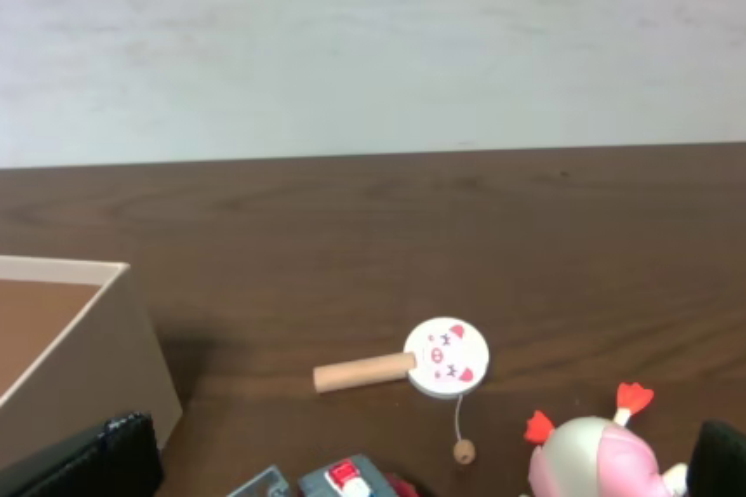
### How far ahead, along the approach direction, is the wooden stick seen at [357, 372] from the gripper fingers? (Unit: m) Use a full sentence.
The forward offset of the wooden stick seen at [357, 372] from the gripper's fingertips along the tool axis is 0.194 m.

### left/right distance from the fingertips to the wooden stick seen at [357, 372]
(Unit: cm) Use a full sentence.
To line the gripper up with the wooden stick seen at [357, 372], it needs to move 3.5 cm left.

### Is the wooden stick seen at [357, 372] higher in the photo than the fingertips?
Yes.

